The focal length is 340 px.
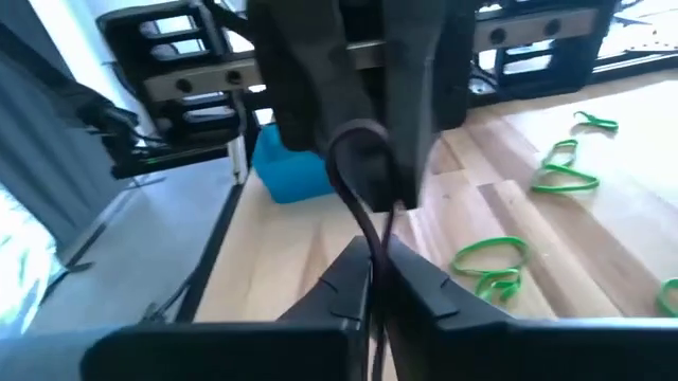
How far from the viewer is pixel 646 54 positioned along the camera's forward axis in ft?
1.923

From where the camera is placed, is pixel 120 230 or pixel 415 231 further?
pixel 120 230

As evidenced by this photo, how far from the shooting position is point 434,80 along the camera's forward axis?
0.122 m

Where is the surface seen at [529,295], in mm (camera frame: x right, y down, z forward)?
(151, 87, 281)

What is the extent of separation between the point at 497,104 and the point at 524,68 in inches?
18.84

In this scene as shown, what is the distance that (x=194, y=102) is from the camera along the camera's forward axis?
0.490 feet

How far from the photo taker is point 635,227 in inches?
12.44

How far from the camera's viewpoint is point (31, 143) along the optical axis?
73.71 inches

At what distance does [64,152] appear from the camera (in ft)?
6.746

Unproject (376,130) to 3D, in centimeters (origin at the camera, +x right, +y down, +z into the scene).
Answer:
(0.7, -1.4, 7.9)

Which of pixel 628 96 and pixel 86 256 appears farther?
pixel 86 256

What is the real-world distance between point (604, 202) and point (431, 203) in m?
0.173

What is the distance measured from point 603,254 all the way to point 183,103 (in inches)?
13.61

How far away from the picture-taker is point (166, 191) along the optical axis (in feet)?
7.966

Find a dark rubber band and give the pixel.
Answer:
[360, 159]

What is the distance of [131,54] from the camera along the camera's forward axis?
0.422 ft

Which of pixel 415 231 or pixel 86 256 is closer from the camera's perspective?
pixel 415 231

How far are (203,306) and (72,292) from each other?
187.9 centimetres
